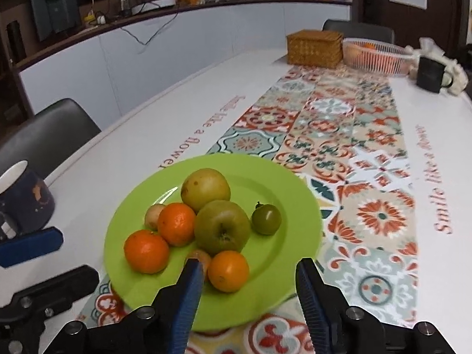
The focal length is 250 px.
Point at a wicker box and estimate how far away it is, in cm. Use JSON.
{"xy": [308, 47], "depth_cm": 65.8}
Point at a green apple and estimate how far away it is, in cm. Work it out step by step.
Pixel: (221, 222)
Edge pixels: (194, 230), (249, 222)
Apparent size = √((249 − 194)² + (230 − 222)²) = 56 px
True size ≈ 4.7 cm
Distance from the camera = focal length × true size / apparent size = 250 × 4.7 / 56 = 21.0 cm
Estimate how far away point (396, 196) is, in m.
0.272
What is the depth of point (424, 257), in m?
0.208
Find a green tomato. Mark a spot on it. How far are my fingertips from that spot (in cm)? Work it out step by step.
Where the fingertips would meet: pixel (251, 266), depth ≈ 12.9 cm
Green tomato: pixel (267, 218), depth ≈ 23.1 cm
Ahead = object depth − fingertip depth = 23.1 − 12.9 = 10.2 cm
Right of the fingertips ≈ 1.5 cm
Down from the fingertips ≈ -1.6 cm
Straight-line distance = √(ahead² + right² + down²) = √(10.2² + 1.5² + (-1.6)²) = 10.4 cm
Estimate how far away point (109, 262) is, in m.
0.212
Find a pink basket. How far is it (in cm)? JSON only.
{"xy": [368, 55], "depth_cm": 62.0}
